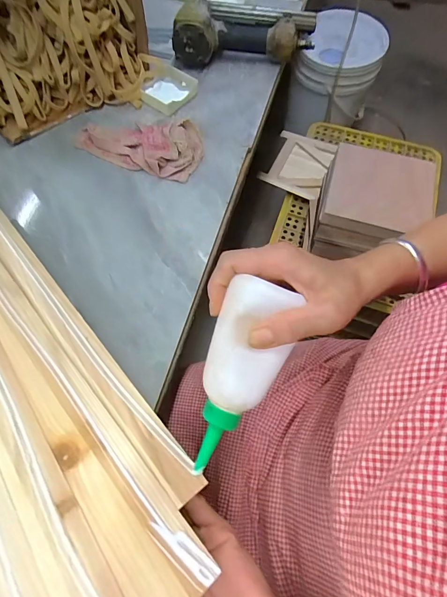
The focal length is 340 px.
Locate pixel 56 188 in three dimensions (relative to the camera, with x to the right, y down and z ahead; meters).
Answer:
(-0.231, -0.152, 0.470)

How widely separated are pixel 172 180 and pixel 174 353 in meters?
0.242

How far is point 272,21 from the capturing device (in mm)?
561

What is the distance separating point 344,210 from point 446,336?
1.399 ft

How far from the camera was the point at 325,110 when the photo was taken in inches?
47.62

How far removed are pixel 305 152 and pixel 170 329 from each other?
80.2 cm

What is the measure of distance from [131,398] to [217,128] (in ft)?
1.371

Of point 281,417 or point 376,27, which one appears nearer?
point 281,417

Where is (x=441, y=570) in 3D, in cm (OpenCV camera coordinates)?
(8.1, 10.1, 12.7)

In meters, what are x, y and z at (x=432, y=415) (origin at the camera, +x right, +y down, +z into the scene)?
(0.105, 0.058, 0.171)

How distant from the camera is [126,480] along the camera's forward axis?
0.825ft

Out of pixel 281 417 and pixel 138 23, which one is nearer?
pixel 281 417

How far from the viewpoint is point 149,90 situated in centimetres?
55.2

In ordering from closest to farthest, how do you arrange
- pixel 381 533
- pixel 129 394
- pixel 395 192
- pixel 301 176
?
1. pixel 381 533
2. pixel 129 394
3. pixel 395 192
4. pixel 301 176

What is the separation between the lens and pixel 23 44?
477 millimetres

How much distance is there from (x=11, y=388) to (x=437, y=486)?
296mm

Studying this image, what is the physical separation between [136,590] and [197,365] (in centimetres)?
28.9

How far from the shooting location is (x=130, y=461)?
0.857ft

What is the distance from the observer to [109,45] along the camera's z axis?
19.51 inches

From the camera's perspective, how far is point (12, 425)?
0.264 m

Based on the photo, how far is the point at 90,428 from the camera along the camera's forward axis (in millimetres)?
266

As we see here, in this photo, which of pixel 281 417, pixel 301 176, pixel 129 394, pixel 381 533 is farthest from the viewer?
pixel 301 176

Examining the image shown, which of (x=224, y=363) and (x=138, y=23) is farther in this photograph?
(x=138, y=23)
